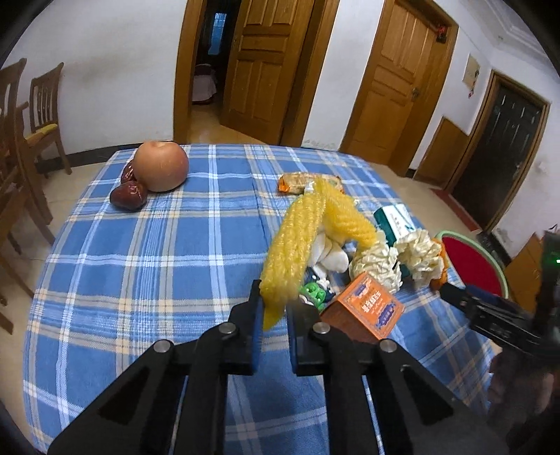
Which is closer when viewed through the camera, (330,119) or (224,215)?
(224,215)

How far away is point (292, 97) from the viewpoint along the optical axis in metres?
1.45

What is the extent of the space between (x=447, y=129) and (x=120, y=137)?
10.376 feet

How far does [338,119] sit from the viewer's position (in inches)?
59.07

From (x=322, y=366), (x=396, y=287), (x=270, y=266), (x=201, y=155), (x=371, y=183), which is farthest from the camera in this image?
(x=371, y=183)

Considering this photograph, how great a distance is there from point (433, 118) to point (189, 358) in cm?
254.7

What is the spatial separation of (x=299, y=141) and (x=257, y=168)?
1.40 meters

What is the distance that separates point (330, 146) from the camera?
5.488 feet

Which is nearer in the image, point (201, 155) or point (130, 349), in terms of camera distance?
point (130, 349)

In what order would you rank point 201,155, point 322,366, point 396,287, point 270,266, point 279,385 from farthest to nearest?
point 201,155, point 396,287, point 279,385, point 270,266, point 322,366

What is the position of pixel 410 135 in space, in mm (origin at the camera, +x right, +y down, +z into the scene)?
(1423, -1026, 1824)

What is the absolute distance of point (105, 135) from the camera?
3.593 feet

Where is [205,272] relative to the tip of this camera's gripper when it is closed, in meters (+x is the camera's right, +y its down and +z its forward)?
(-0.065, 0.002, 0.053)

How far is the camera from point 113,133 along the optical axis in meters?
1.11

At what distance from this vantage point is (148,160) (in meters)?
0.21

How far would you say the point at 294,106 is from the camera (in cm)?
145.3

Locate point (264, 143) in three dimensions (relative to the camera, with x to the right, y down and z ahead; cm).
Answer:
(-12.0, -81.0, 185.9)

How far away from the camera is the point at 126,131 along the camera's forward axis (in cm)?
114.9

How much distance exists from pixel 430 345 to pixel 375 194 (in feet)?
0.88

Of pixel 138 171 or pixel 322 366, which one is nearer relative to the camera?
pixel 322 366

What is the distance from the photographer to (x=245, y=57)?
148.5cm

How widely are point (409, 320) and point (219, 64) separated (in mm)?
4091

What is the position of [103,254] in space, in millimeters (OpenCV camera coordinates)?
(-179, 23, 166)

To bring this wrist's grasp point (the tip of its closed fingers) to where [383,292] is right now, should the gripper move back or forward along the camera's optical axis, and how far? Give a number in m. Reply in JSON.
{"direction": "forward", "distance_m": 0.019}

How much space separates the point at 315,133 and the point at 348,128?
0.980 ft

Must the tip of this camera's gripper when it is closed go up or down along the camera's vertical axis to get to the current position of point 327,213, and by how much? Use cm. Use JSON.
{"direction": "up", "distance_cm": 5.0}

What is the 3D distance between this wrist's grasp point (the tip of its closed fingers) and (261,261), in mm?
77
